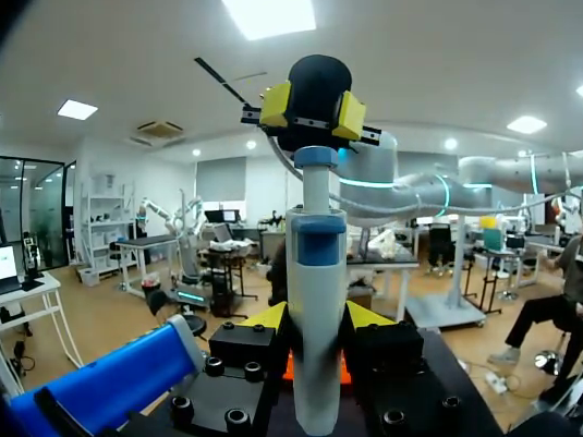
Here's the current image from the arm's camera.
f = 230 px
Please determine how far apart the surface at (385, 74) and the surface at (365, 283) are. Give it in feet. No need to be exact. Don't use digits.
Eight feet
From where the camera sits, does the surface at (365, 283) lie nearer than the surface at (199, 223)?
Yes
How far is the surface at (162, 384) located from the surface at (433, 272)? Give it in feet. No need to be exact. Don't use digits.
Fifteen feet
Depth reading at the surface at (413, 124)? Give it in feet. No need to be exact. Don't use digits.
Eleven feet
How far apart are the surface at (199, 223) and the surface at (403, 83) in real space, point to point? Give it in feet. No need to be exact. Don't use digits.
Eleven feet
